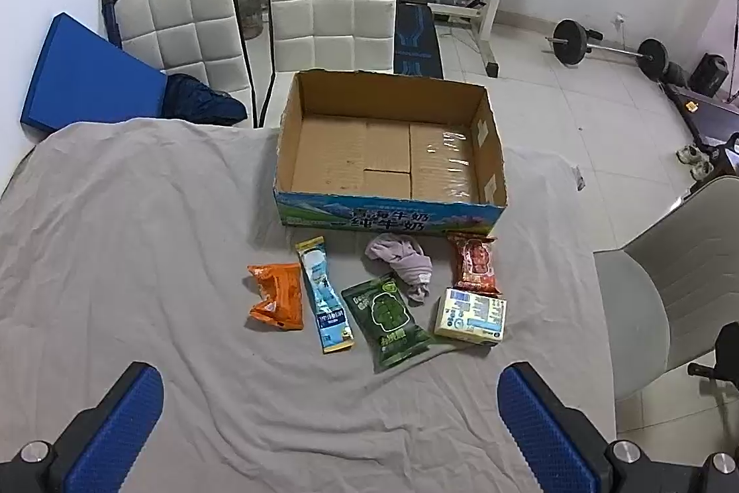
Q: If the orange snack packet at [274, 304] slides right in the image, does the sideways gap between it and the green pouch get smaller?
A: yes
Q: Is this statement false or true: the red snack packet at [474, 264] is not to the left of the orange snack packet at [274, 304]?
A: true
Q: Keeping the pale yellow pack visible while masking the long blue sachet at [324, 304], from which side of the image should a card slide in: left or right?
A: left
